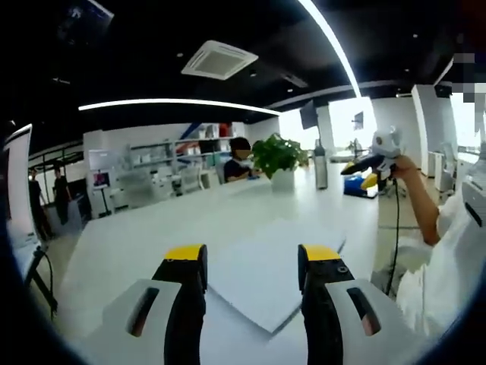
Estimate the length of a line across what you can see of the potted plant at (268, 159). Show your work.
Real size: about 25.9 cm
Edge pixels: (253, 153), (294, 169)
Size in pixels = sqrt((294 - 253)^2 + (169 - 153)^2) = 44 px
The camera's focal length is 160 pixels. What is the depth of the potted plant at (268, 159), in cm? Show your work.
Distance = focal length * real size / size in pixels = 160 * 25.9 / 44 = 94.2 cm
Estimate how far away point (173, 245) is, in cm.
42.0
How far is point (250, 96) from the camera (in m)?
4.714
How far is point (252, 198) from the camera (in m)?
0.873
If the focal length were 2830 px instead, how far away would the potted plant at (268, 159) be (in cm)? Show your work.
Distance = focal length * real size / size in pixels = 2830 * 25.9 / 44 = 1665.8 cm
